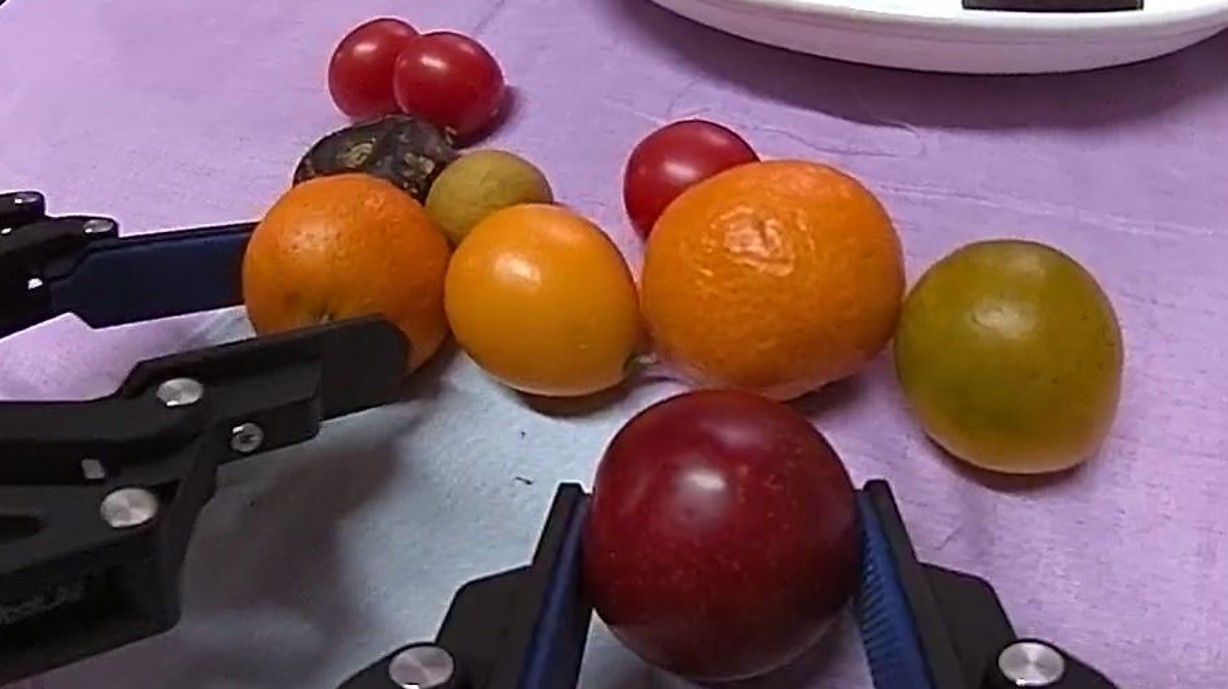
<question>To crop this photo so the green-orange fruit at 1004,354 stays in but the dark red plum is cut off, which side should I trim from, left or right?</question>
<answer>Left</answer>
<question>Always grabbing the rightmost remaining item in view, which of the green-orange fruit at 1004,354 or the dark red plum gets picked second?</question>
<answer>The dark red plum</answer>
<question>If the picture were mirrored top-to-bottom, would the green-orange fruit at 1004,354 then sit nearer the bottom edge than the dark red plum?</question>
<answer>Yes</answer>
